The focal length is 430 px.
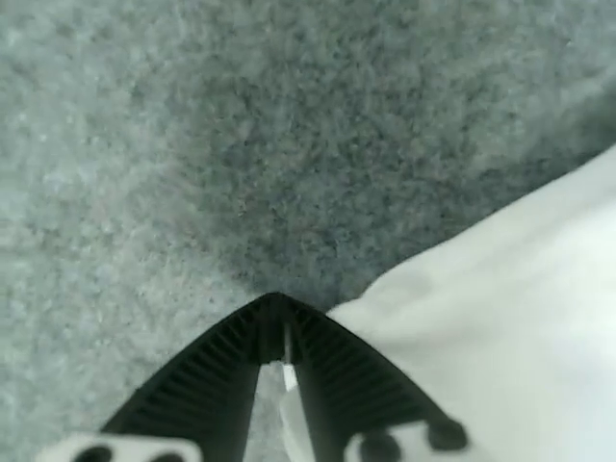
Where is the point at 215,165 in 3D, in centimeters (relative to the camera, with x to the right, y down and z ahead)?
(-2.5, -1.9, 12.1)

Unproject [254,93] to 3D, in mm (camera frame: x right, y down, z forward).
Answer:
(-14, -37, 116)

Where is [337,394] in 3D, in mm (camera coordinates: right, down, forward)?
(6, 34, 90)

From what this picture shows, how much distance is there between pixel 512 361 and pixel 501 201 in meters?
0.043

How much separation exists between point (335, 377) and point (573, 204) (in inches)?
2.95

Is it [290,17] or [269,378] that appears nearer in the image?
[290,17]

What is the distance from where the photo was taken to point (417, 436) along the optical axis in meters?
0.074

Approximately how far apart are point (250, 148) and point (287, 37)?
30mm

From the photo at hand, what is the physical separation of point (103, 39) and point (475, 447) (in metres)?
0.125

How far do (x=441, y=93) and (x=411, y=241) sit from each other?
40mm

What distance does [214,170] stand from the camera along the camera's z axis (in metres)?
0.121

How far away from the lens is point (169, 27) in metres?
0.113

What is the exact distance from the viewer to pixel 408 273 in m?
0.120

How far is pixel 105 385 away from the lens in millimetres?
139

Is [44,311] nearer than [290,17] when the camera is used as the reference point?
No

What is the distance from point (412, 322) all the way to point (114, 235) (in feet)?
0.290

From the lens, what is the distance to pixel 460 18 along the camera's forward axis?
0.360 feet

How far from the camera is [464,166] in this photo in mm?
118

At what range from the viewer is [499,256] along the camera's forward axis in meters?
0.115

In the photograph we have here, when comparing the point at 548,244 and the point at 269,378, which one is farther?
the point at 269,378

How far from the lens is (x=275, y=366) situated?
0.432 feet
